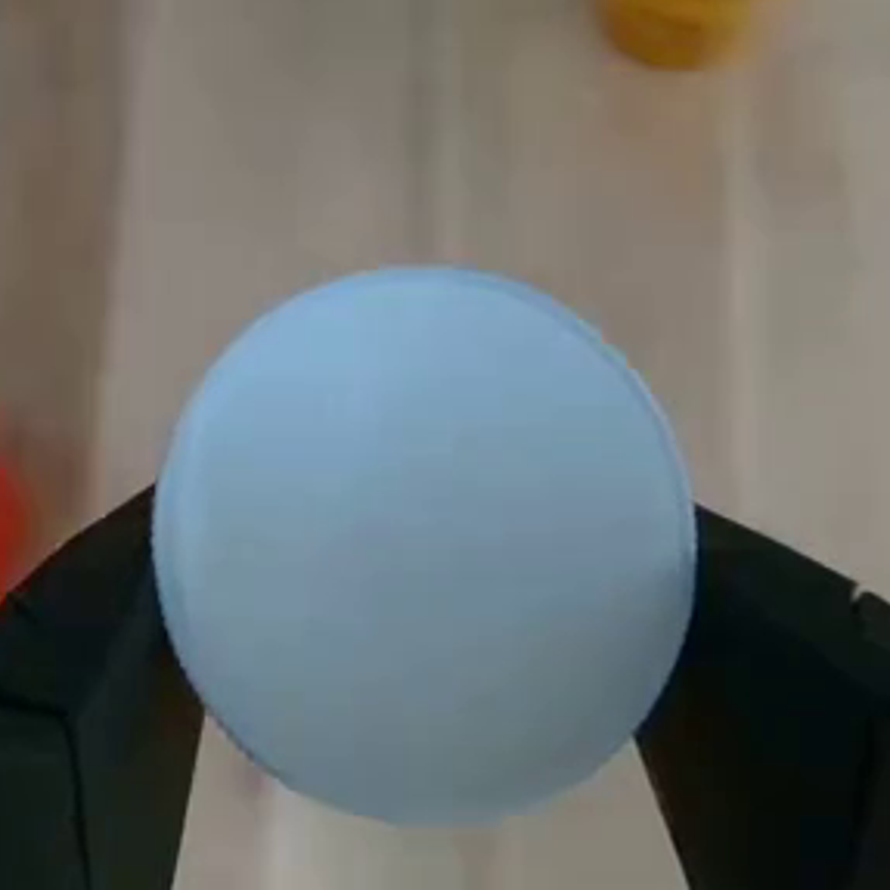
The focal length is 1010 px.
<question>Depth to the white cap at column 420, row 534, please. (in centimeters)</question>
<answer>About 8.2 cm from the camera.</answer>
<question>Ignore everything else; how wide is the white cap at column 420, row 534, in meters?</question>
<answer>Maybe 0.044 m.</answer>
